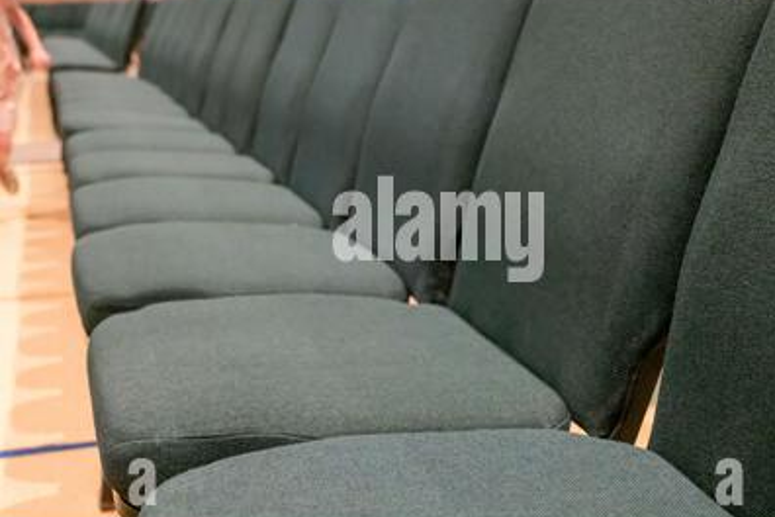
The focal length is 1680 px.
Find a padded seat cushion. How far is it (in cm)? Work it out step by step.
Pixel: (439, 484)
Endpoints: (157, 496), (727, 514)
Apparent span = sqrt((727 - 157)^2 + (514 - 496)^2) = 570 px
Physical span ≈ 42.9 cm
Distance = focal length * physical span / apparent span = 1680 * 42.9 / 570 = 126.4 cm
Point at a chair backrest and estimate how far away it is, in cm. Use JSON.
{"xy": [611, 161], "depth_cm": 147.4}
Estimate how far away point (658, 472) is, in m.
1.303
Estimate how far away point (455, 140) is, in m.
1.823
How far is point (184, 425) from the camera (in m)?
1.425
